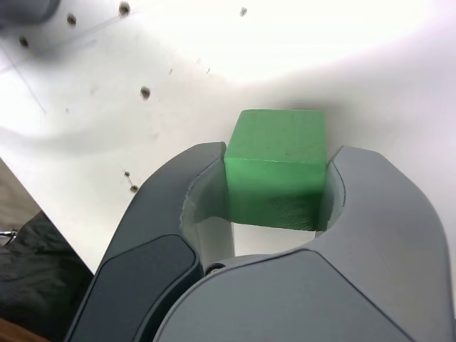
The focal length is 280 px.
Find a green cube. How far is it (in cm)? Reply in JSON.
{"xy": [276, 165], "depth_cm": 10.1}
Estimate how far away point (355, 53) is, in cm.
20.3
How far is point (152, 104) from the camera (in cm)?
25.9
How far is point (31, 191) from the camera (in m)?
0.358
